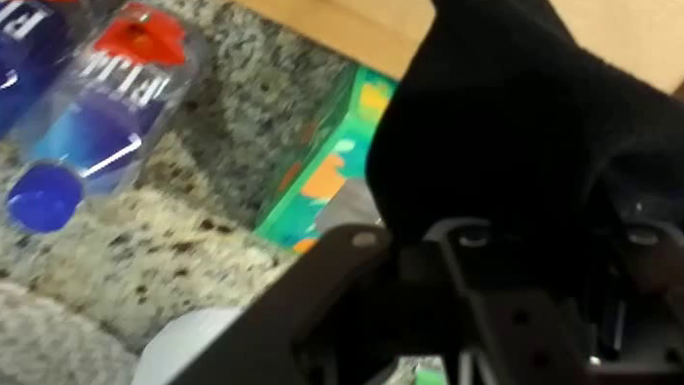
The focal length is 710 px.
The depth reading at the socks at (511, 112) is 14.1cm.
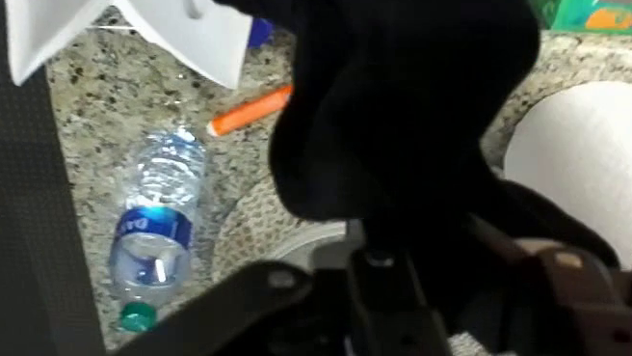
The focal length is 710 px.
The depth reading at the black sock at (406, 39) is 12.2cm.
